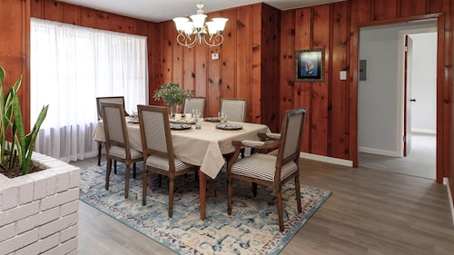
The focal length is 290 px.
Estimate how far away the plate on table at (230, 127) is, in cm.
307.4
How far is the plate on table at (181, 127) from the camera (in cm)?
302.3
